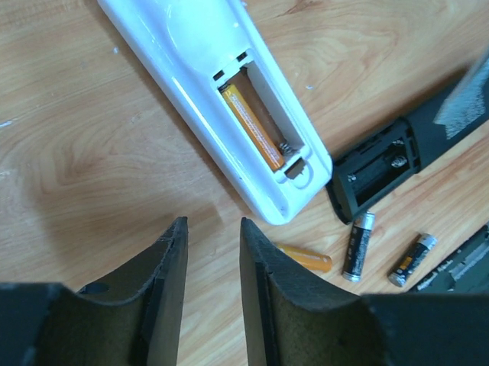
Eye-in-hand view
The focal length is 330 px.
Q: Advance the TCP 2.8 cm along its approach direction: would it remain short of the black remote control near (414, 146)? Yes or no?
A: Yes.
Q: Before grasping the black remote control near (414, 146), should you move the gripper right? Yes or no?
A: Yes.
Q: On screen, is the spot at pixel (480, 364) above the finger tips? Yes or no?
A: No.
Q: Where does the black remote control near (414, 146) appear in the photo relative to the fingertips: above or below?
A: Above.
